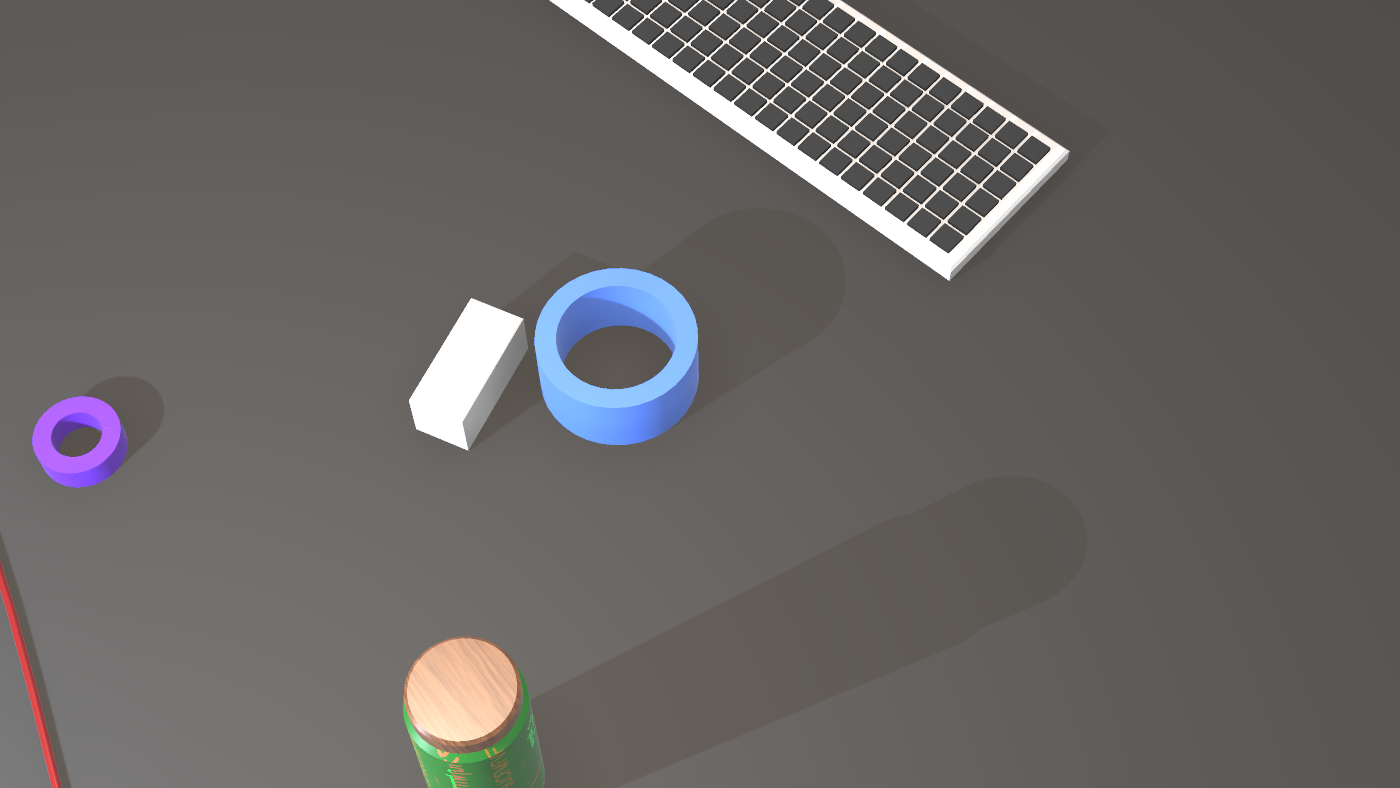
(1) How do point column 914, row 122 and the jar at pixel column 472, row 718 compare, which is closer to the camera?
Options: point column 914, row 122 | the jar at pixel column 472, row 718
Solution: the jar at pixel column 472, row 718
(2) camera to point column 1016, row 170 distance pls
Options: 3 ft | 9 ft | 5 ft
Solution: 5 ft
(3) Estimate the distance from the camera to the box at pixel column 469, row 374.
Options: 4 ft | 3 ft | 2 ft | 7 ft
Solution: 4 ft
